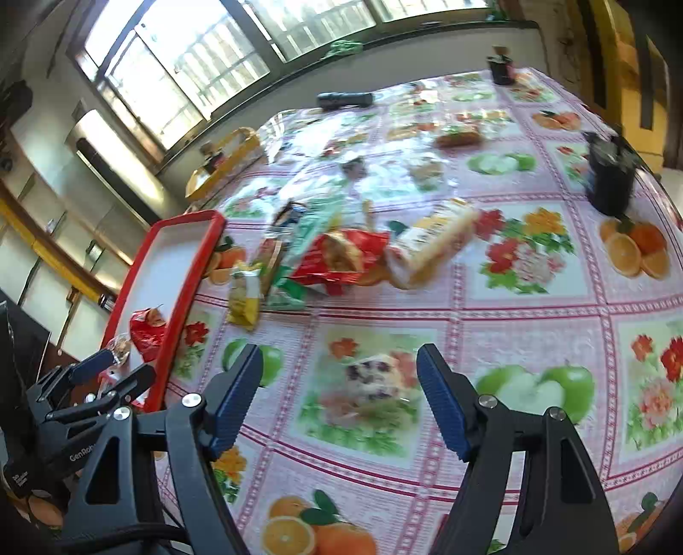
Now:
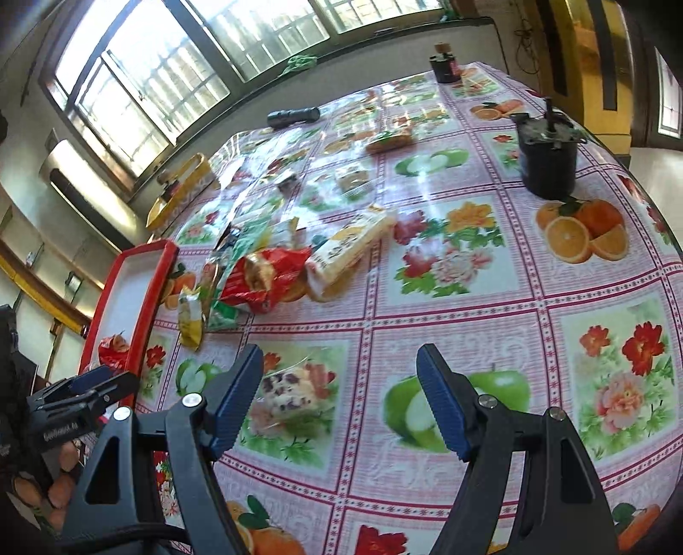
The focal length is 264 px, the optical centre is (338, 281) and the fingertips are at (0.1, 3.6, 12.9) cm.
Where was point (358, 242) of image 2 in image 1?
[445, 233]
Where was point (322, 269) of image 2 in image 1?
[409, 256]
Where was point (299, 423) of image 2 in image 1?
[382, 413]
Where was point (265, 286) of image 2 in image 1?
[354, 267]
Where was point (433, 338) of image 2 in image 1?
[517, 333]
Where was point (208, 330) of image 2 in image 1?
[266, 309]
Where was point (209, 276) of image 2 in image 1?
[269, 252]
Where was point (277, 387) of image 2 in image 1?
[365, 375]
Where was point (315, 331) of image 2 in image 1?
[397, 318]
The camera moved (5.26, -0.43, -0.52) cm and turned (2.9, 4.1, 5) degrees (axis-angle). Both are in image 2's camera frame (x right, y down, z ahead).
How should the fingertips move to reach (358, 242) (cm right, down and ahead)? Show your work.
Same point in image 1: (445, 233)
Lens distortion: too large to triangulate
Depth by eye ≈ 21.1 cm
Right of the camera = (x − centre x) × depth ÷ focal length = (358 − 338) × 21.1 ÷ 264 = 1.6 cm
Down from the camera = (y − centre y) × depth ÷ focal length = (242 − 281) × 21.1 ÷ 264 = -3.1 cm
From the fingertips = (right, down, depth) − fingertips = (1.6, -3.1, 21.1) − (0.1, 3.6, 12.9) = (1.5, -6.7, 8.2) cm
Between the fingers? no
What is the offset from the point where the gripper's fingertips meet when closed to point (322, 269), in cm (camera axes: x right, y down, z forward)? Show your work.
Same point in image 1: (409, 256)
Lens distortion: small
With the camera's turn undone = (409, 256) rotated by (-2.9, -4.1, -5) degrees = (387, 265)
Shift in x = 387 − 322 = 65 px
Pixels from centre = 387 − 338 = 49 px
Depth = (focal length × move right − pixels from centre × move ahead) ÷ shift = (264 × 5.26 − 49 × (-0.52)) ÷ 65 = (1388.64 − (-25.48)) ÷ 65 = 1414.12 ÷ 65 = 21.8 cm
Right of the camera = (x − centre x) × depth ÷ focal length = (322 − 338) × 21.8 ÷ 264 = -1.3 cm
Down from the camera = (y − centre y) × depth ÷ focal length = (269 − 281) × 21.8 ÷ 264 = -1.0 cm
From the fingertips = (right, down, depth) − fingertips = (-1.3, -1.0, 21.8) − (0.1, 3.6, 12.9) = (-1.4, -4.6, 8.9) cm
Between the fingers? no
